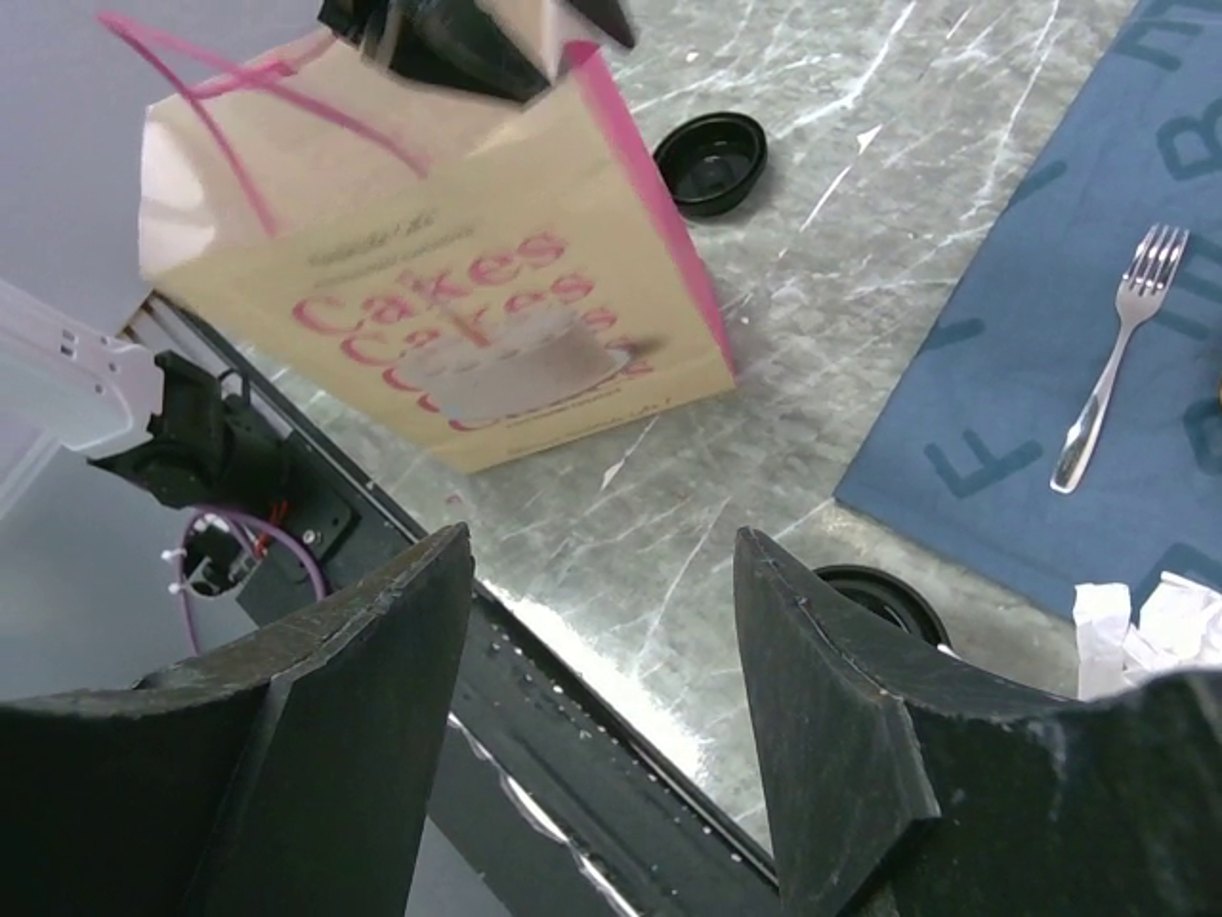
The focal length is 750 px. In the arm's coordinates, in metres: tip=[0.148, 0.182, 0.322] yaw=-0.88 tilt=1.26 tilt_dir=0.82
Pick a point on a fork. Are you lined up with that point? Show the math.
Fork: at (1148, 277)
Where the gripper would land if it went straight down: (821, 672)
Error right in the picture ≈ 0.204 m
Error up in the picture ≈ 0.213 m
Picture right, in the arm's axes = (cos(yaw), sin(yaw)) = (cos(-0.88), sin(-0.88)) = (0.637, -0.771)
Picture up, in the arm's axes = (-sin(yaw), cos(yaw)) = (0.771, 0.637)
Move = error right × picture right + error up × picture up = 0.204 × (0.637, -0.771) + 0.213 × (0.771, 0.637) = (0.294, -0.022) m
Goal = tip + move = (0.148, 0.182) + (0.294, -0.022) = (0.442, 0.160) m
Length of the move = √(0.294² + (-0.022)²) = 0.295 m
Lined up (within 0.02 m)? 0.295 ≥ 0.02, so no
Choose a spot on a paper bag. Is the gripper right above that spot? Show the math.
Paper bag: at (472, 266)
Where the gripper would land if it went straight down: (821, 672)
Error right in the picture ≈ -0.108 m
Error up in the picture ≈ 0.158 m
Picture right, in the arm's axes = (cos(yaw), sin(yaw)) = (cos(-0.88), sin(-0.88)) = (0.637, -0.771)
Picture up, in the arm's axes = (-sin(yaw), cos(yaw)) = (0.771, 0.637)
Move = error right × picture right + error up × picture up = -0.108 × (0.637, -0.771) + 0.158 × (0.771, 0.637) = (0.053, 0.184) m
Goal = tip + move = (0.148, 0.182) + (0.053, 0.184) = (0.201, 0.366) m
Length of the move = √(0.053² + 0.184²) = 0.191 m
Lined up (within 0.02 m)? 0.191 ≥ 0.02, so no
